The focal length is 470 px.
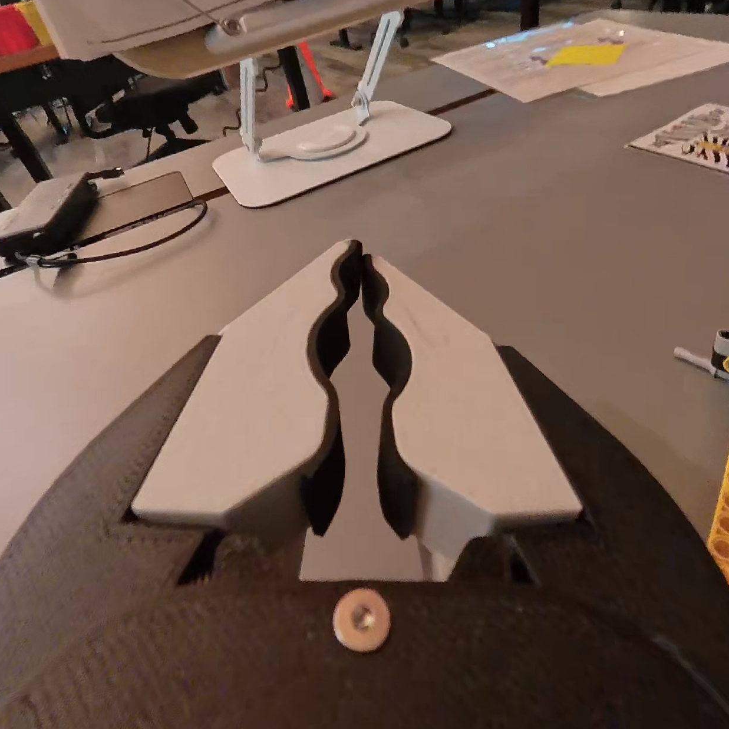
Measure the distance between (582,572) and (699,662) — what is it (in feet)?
0.042

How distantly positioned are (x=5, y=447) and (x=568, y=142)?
44.6 cm

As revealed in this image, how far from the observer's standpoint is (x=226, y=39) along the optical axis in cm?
28.9

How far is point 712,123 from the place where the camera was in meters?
0.352

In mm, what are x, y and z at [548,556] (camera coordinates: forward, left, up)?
(64, -23, -23)

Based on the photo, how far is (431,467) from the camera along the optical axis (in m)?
0.073

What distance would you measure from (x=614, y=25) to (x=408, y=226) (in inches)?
21.74

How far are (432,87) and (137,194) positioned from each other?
0.374 m

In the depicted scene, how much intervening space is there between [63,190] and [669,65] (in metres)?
0.641

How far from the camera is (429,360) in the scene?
0.301 feet

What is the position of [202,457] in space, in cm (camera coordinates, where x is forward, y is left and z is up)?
(7.5, 2.4, -1.3)

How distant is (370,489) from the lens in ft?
0.667

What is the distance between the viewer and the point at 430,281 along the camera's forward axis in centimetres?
28.8

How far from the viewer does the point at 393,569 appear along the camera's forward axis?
0.181 meters

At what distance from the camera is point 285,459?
74mm

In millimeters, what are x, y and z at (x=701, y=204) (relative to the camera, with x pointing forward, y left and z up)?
(287, -215, 103)

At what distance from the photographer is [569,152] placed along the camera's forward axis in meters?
0.368
